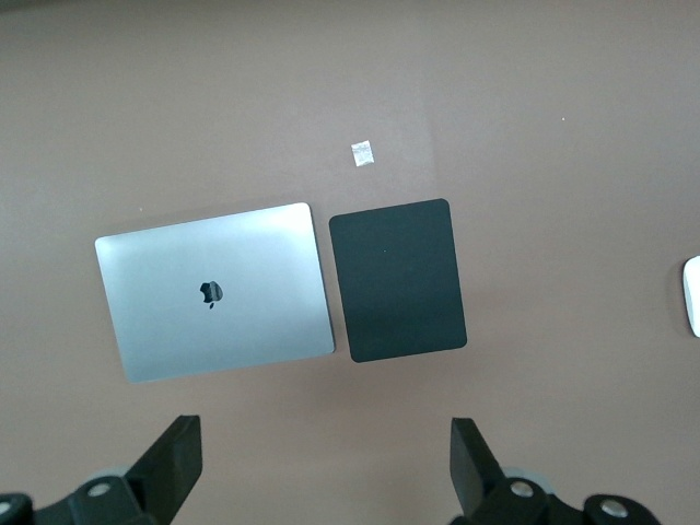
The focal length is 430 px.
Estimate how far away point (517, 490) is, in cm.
10.3
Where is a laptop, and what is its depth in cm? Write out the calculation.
Pixel: (214, 294)
Endpoints: (111, 313), (320, 277)
Apparent size = sqrt((320 - 111)^2 + (313 - 277)^2) = 212 px
Actual size ≈ 30.1 cm
Depth = focal length * actual size / apparent size = 430 * 30.1 / 212 = 61.1 cm
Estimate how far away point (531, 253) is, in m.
0.570
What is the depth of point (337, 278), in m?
0.583
